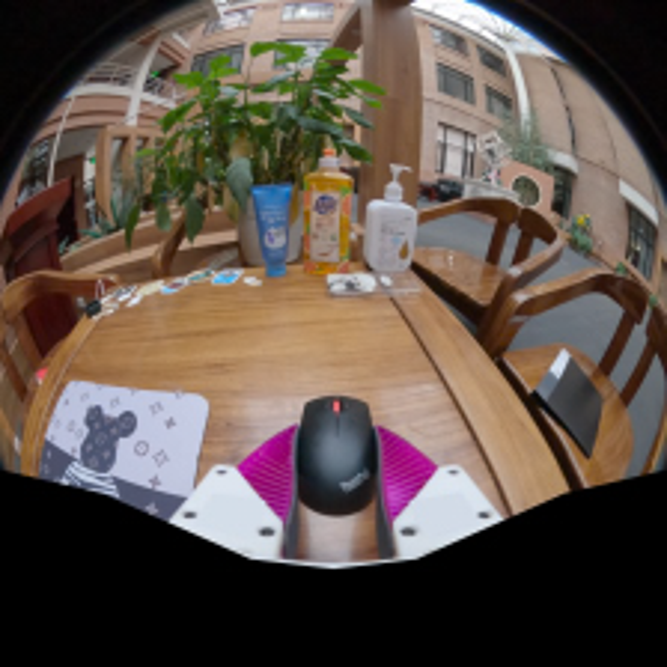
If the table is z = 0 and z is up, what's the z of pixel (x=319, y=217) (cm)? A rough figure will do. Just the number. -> 10
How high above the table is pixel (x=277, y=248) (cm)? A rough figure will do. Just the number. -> 5
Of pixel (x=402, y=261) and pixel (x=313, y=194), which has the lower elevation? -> pixel (x=402, y=261)
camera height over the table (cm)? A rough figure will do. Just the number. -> 19
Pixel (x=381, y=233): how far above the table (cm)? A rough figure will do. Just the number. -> 8
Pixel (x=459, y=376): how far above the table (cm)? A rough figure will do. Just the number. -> 0
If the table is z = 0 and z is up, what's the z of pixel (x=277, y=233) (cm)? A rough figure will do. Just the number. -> 8
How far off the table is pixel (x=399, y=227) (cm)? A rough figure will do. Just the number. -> 9
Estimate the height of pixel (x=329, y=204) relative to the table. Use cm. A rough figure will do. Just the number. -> 13
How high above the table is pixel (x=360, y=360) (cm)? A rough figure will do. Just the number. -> 0
